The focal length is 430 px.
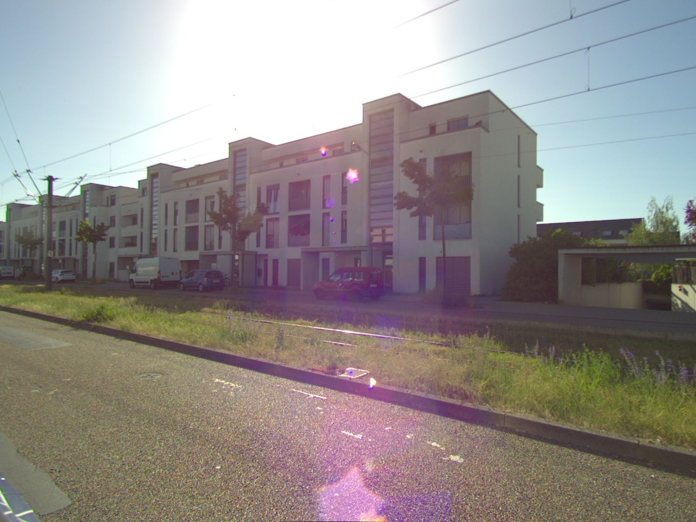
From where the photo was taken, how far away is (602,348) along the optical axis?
8.68 meters

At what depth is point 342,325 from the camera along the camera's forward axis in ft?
38.6

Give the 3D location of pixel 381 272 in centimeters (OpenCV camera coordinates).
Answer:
(171, 56, 2234)

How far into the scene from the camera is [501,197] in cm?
2872

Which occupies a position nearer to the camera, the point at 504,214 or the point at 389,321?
the point at 389,321

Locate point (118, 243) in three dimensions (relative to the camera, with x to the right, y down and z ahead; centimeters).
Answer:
(-3095, -226, 5747)

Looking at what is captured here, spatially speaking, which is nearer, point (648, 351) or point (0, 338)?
point (648, 351)

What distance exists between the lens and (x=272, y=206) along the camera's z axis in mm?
37072

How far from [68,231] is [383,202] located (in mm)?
54009

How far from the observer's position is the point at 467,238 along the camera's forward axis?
86.4ft

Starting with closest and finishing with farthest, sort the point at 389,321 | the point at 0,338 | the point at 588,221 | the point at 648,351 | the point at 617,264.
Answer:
the point at 648,351
the point at 0,338
the point at 389,321
the point at 617,264
the point at 588,221

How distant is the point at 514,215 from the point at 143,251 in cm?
4082

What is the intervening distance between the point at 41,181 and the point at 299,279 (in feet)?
61.5

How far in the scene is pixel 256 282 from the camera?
35489 mm

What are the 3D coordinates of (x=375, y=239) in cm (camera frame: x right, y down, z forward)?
(197, -148, 3164)

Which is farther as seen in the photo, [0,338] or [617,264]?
[617,264]

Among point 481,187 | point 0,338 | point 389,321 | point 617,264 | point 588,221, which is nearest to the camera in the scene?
point 0,338

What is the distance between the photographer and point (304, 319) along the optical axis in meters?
13.5

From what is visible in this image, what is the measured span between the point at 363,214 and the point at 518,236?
36.8 feet

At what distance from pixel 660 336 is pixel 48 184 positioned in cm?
3174

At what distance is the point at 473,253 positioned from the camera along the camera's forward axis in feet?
85.2

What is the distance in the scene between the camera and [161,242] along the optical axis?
157 ft

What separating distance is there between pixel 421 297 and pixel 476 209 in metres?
6.22
